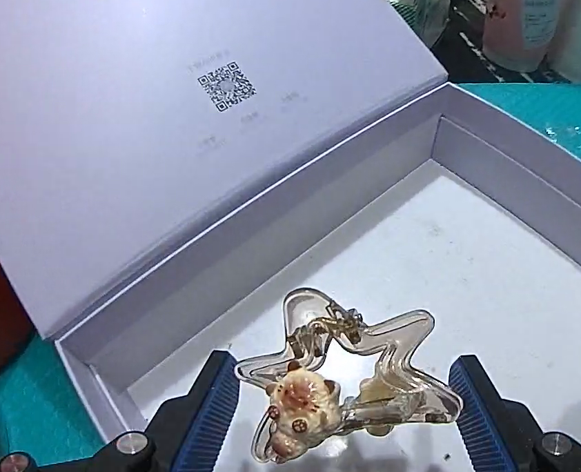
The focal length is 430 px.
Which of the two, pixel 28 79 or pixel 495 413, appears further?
pixel 28 79

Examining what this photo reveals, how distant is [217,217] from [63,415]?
12.4 cm

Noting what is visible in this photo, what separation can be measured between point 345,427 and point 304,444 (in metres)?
0.01

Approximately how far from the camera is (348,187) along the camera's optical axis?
201 millimetres

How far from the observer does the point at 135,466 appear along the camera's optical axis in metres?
0.07

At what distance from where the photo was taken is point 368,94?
0.606 feet

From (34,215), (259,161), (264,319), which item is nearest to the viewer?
(34,215)

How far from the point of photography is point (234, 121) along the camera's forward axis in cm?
16.3

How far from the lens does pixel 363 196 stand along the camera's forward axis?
8.50 inches

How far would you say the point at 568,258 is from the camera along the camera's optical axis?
194 millimetres

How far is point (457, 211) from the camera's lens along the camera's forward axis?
219 millimetres

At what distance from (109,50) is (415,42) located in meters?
0.15

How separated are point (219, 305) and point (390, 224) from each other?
0.10m

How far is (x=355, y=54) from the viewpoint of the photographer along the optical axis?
0.19m

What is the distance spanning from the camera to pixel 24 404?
172mm

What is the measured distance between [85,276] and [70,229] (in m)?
0.02

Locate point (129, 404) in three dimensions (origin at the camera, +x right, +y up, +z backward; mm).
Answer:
(-69, -69, -158)

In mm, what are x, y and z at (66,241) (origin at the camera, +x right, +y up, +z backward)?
(-81, -1, -137)

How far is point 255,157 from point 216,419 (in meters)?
0.10

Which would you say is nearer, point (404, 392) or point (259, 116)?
point (404, 392)

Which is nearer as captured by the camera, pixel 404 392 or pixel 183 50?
pixel 404 392

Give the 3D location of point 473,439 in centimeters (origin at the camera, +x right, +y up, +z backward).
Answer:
(4.3, -4.9, -8.6)

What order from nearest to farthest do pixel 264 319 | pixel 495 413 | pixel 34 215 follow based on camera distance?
pixel 495 413, pixel 34 215, pixel 264 319
